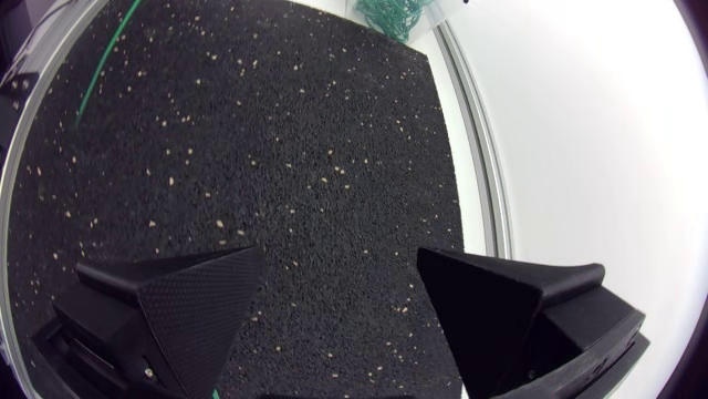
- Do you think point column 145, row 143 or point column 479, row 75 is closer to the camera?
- Point column 145, row 143.
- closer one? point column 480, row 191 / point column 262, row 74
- Point column 262, row 74.
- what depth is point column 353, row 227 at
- 0.251 m.
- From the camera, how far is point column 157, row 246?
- 0.164 m.
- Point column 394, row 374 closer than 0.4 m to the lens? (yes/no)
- Yes.
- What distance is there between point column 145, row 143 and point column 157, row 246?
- 0.096 m.
